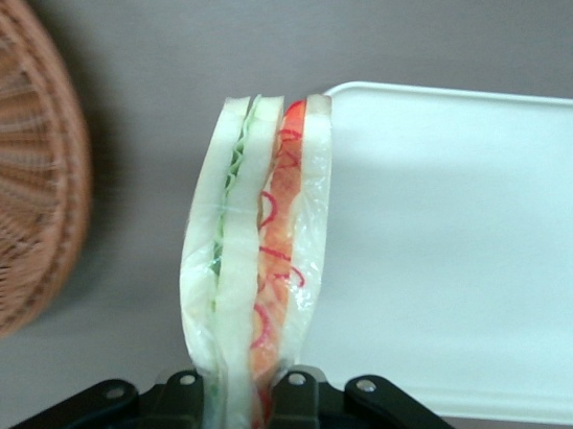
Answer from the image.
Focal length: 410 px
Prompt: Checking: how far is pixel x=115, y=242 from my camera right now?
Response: roughly 31.0 centimeters

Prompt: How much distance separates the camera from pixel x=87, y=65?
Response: roughly 27.2 centimeters

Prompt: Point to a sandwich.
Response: x=258, y=276

